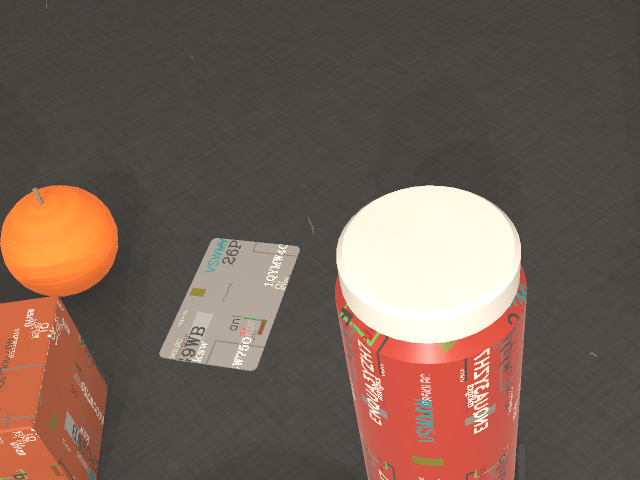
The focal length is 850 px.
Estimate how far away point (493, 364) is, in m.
0.267
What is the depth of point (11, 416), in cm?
33.5
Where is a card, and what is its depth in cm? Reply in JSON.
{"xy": [231, 304], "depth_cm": 45.7}
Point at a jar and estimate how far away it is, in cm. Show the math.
Location: (433, 334)
Opposite edges: (341, 333), (523, 333)
Size in the image = 523 - 341 = 182 px
Actual size ≈ 5.9 cm
Depth = focal length · actual size / size in the image = 850 · 5.9 / 182 = 27.6 cm
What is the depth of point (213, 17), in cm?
66.8
